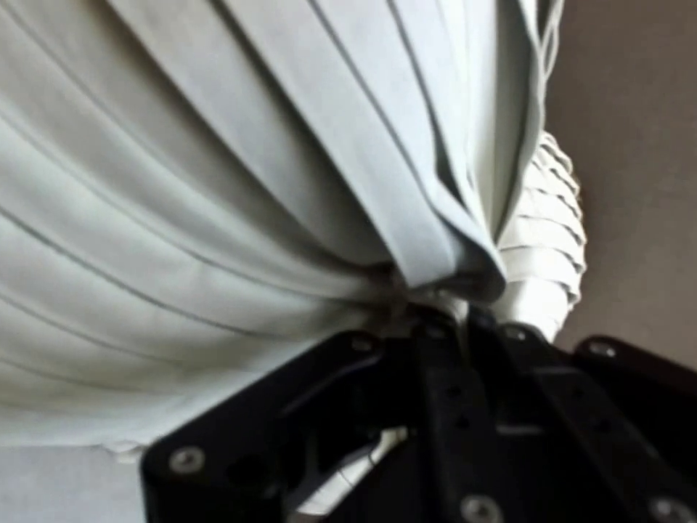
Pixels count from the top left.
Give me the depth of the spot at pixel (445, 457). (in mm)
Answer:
That's 78 mm.
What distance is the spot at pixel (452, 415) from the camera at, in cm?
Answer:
Roughly 9.2 cm.
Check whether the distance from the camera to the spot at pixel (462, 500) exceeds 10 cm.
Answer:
Nope
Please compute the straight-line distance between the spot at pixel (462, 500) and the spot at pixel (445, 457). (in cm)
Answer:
I'd say 0.8 cm.
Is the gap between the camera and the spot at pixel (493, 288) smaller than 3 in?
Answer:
Nope
